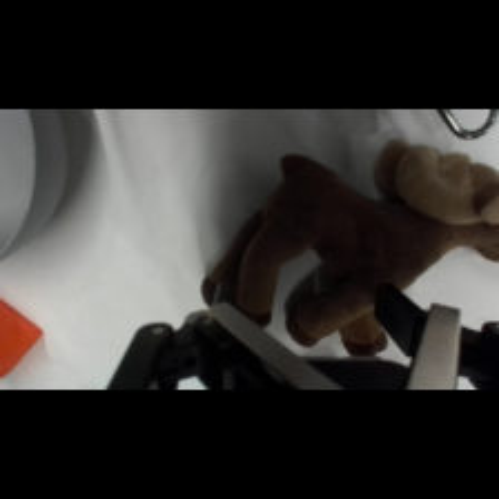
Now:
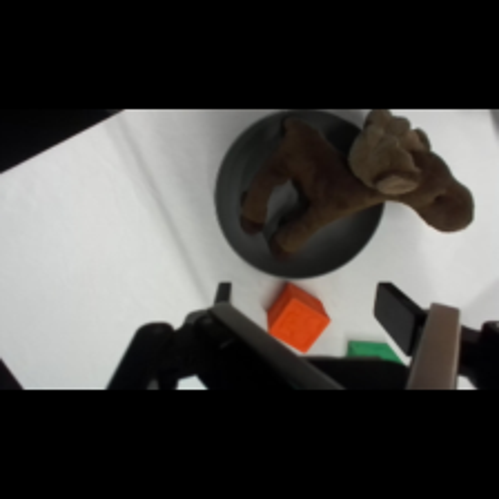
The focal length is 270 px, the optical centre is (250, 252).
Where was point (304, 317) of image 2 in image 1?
out of view
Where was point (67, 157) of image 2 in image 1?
out of view
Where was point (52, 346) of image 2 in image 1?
out of view
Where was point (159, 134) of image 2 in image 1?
out of view
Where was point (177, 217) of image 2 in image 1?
out of view
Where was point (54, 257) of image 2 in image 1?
out of view
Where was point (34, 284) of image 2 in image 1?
out of view
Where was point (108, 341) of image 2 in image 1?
out of view
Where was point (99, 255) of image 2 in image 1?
out of view
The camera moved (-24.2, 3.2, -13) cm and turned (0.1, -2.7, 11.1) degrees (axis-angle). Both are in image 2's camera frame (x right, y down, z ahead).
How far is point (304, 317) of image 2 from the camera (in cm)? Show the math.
Match in image 1: out of view, so can't triangulate
Depth by eye: about 31.9 cm
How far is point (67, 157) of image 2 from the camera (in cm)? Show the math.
Match in image 1: out of view, so can't triangulate
Depth by eye: about 32.9 cm
